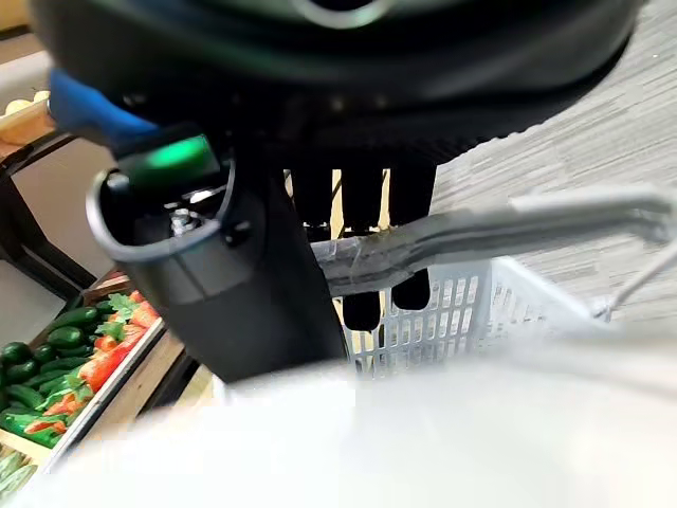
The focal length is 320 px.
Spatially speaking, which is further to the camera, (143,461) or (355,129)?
(143,461)

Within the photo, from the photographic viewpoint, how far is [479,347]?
34.9cm

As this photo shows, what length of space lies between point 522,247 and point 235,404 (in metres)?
0.113

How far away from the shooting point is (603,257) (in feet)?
2.752

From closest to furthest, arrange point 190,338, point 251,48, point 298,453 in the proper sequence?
point 251,48 → point 190,338 → point 298,453

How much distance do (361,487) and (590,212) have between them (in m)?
0.117

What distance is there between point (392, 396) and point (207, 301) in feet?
0.316

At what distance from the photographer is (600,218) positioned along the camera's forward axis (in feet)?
0.365

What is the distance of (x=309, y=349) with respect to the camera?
75mm

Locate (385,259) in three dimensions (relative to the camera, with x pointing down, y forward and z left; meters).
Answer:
(-0.001, 0.109, -0.016)

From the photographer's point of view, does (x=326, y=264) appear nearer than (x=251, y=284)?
No

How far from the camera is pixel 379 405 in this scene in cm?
11.9

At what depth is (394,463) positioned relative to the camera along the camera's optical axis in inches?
4.01

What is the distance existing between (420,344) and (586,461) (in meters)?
0.262

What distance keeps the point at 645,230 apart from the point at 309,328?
0.414 feet

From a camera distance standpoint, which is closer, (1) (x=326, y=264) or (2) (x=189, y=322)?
(2) (x=189, y=322)

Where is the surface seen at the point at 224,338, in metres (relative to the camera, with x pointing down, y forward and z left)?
(0.015, 0.064, 0.023)

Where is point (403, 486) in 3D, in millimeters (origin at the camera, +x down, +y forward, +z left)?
(66, 95, -19)

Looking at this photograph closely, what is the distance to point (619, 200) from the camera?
0.113 meters

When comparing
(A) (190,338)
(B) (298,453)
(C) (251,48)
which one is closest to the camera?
(C) (251,48)

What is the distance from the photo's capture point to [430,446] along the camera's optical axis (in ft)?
0.370

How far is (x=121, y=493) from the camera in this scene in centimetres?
10.1

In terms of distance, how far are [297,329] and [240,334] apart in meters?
0.012
